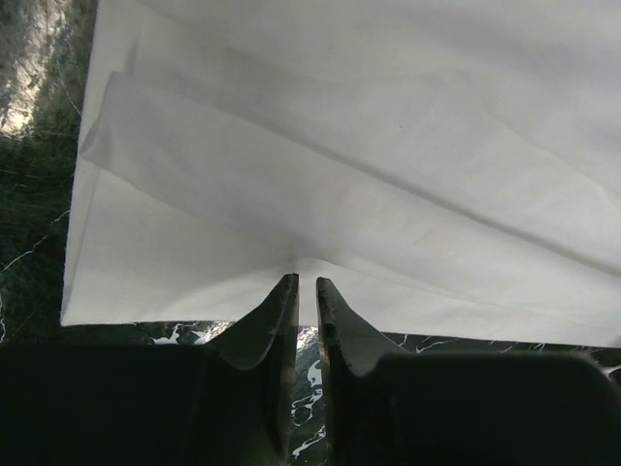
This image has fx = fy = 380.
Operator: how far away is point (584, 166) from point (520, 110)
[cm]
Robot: Roughly 5.6 cm
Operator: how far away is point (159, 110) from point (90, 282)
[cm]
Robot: Roughly 6.3 cm
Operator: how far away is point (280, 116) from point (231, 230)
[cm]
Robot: Roughly 4.1 cm
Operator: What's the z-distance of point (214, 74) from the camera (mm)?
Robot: Roughly 99 mm
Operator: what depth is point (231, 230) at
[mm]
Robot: Roughly 126 mm
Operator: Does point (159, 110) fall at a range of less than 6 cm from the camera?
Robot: No
